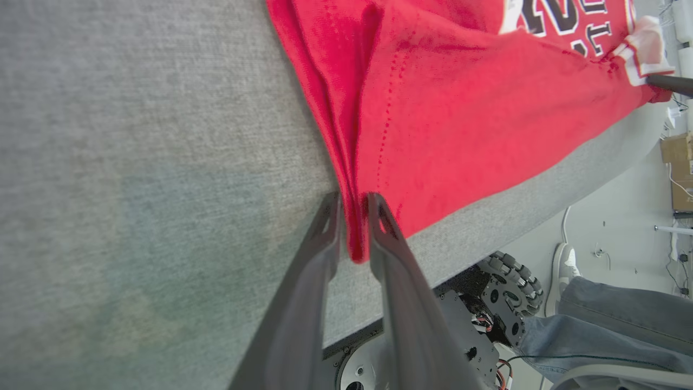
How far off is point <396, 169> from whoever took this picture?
12.1cm
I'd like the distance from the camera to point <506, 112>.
15.7cm
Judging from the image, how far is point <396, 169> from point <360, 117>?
3.0cm
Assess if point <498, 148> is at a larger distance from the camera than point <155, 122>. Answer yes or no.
Yes
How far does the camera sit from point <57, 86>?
6.6cm
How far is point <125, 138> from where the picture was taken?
7.5cm
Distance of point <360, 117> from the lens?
10.6cm
